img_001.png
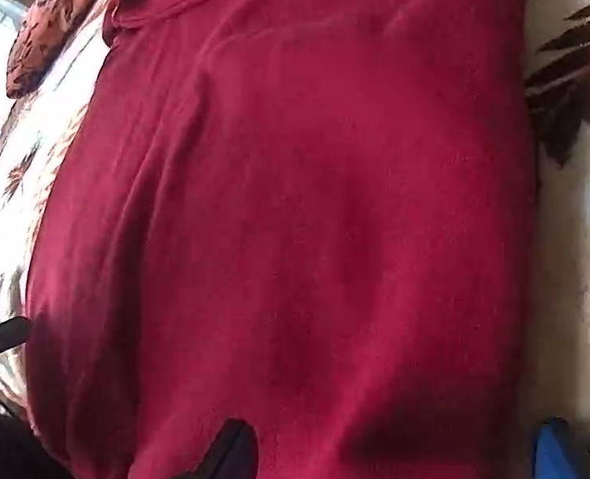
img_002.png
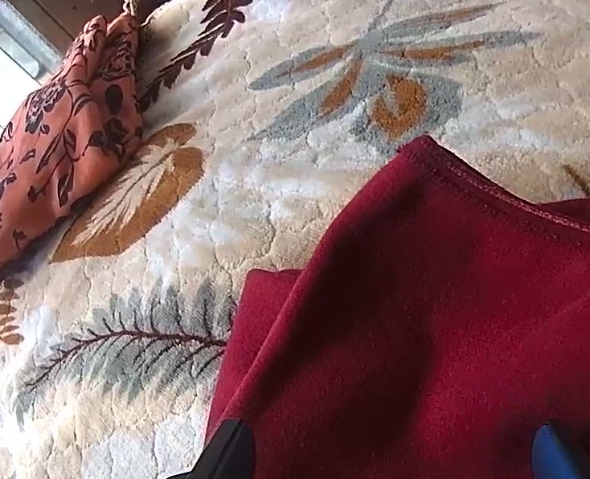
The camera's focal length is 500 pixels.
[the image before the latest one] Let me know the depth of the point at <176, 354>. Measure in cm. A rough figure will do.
Around 19 cm.
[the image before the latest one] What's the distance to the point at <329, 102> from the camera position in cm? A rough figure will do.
Looks like 18 cm.
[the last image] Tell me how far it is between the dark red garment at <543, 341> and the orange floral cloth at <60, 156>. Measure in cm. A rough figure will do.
It comes to 38 cm.
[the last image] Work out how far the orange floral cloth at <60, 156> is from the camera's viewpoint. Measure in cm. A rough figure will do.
37 cm from the camera.
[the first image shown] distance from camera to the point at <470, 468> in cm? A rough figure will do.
Roughly 11 cm.
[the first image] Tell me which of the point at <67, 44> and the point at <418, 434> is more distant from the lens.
It would be the point at <67, 44>.
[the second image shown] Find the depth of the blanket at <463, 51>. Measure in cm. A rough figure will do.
About 24 cm from the camera.
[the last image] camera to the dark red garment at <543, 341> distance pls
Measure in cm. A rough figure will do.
I'd estimate 12 cm.
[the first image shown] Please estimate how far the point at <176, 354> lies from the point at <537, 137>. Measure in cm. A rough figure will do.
Straight line: 15 cm.
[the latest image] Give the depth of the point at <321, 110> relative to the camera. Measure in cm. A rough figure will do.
28 cm from the camera.
